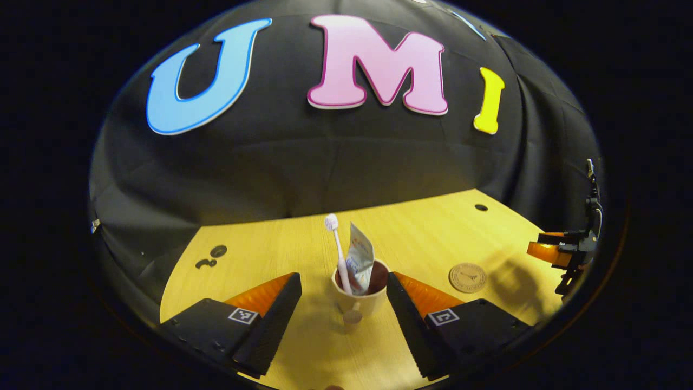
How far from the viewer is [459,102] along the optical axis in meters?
0.346

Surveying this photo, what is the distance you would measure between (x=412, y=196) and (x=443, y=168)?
0.150 m

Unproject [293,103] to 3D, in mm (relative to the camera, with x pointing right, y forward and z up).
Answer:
(-103, 284, 213)

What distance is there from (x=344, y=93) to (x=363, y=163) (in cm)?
19.6

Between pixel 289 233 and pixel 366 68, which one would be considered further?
pixel 289 233

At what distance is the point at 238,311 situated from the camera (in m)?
0.063

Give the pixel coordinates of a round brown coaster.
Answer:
[466, 277]

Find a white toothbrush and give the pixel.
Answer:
(337,246)

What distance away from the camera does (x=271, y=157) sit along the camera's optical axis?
13.69 inches

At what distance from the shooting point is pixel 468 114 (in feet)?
1.236

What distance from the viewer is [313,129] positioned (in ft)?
1.095

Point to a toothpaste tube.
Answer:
(359, 259)

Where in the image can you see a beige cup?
(360, 300)

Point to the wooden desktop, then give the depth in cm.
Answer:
(260, 249), 36.8 cm

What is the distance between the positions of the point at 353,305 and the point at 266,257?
0.829 ft

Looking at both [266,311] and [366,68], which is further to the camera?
[366,68]

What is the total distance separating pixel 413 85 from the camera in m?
0.302

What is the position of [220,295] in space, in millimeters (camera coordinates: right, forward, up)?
(-246, 221, -217)

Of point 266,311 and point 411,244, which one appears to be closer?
point 266,311

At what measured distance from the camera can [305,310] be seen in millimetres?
229

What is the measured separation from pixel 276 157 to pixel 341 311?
14.40 inches

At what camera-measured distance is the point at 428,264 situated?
1.025 feet
